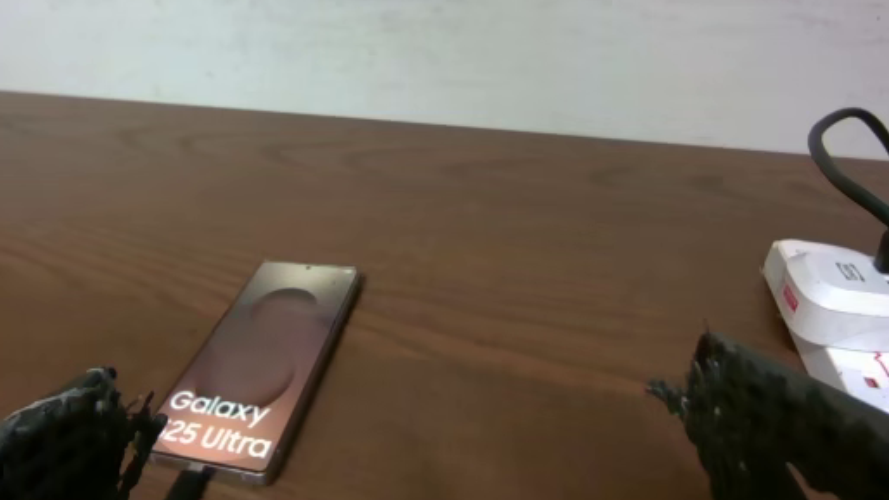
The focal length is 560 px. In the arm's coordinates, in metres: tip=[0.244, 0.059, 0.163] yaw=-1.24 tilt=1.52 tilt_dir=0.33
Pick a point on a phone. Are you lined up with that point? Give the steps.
Phone: at (239, 398)
Spot straight below the gripper: below the picture
Gap right in the picture ≈ -0.082 m
Gap up in the picture ≈ 0.144 m
Picture right, in the arm's axes = (cos(yaw), sin(yaw)) = (cos(-1.24), sin(-1.24)) = (0.325, -0.946)
Picture up, in the arm's axes = (-sin(yaw), cos(yaw)) = (0.946, 0.325)
Move = gap right × picture right + gap up × picture up = -0.082 × (0.325, -0.946) + 0.144 × (0.946, 0.325) = (0.110, 0.124) m
Target = tip + move = (0.244, 0.059) + (0.110, 0.124) = (0.354, 0.183) m
Length of the move = √(0.110² + 0.124²) = 0.166 m
Lined up (within 0.02 m)? 0.166 ≥ 0.02, so no
